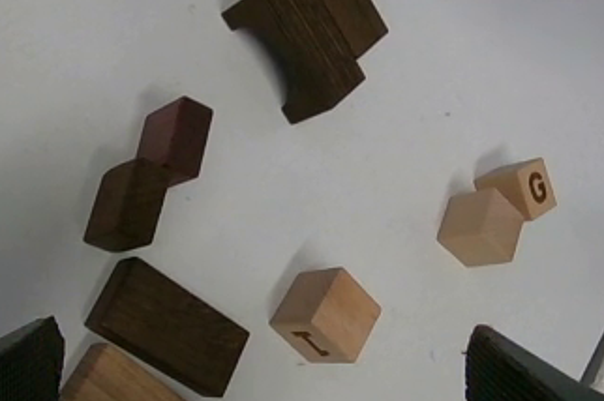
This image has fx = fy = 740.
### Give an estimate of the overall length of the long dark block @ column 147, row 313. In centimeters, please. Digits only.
6.0

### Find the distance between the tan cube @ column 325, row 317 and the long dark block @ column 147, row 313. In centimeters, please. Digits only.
7.5

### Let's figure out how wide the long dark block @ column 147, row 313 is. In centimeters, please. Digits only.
3.0

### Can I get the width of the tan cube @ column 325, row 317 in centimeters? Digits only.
3.9

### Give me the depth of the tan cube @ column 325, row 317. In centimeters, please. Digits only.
30.3

